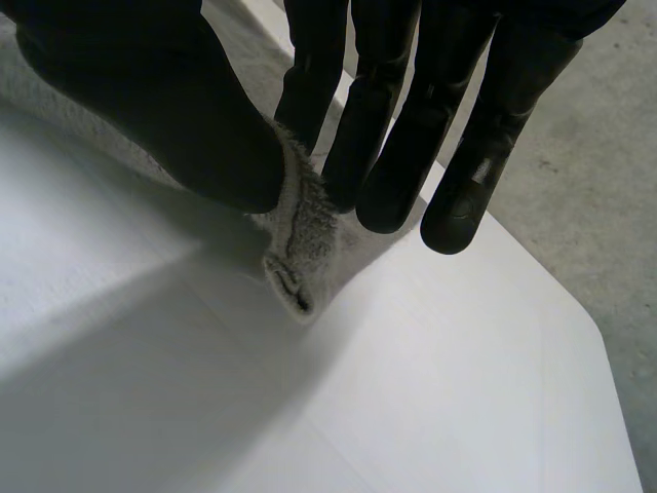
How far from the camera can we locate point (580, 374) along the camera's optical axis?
433mm

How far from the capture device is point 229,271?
0.678 feet

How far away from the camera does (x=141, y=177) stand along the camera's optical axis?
203 mm

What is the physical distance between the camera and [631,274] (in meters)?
0.59

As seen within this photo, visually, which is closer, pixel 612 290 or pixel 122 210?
pixel 122 210

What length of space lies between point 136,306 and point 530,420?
29.5 cm

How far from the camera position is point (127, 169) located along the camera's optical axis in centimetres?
20.0

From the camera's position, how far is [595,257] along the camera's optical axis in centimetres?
60.1

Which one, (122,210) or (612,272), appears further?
(612,272)

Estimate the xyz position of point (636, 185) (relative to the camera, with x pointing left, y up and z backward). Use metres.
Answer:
(-0.431, 0.080, -0.553)

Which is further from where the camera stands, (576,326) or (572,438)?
(576,326)

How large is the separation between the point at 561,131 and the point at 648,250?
20.9cm

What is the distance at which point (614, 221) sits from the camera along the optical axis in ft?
1.89

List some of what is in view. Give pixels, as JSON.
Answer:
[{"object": "towel", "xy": [303, 231]}]

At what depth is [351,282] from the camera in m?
0.27

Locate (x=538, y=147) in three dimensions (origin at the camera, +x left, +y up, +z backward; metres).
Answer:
(-0.314, 0.141, -0.591)

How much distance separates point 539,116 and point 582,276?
0.25 m

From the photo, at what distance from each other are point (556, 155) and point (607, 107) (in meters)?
0.08
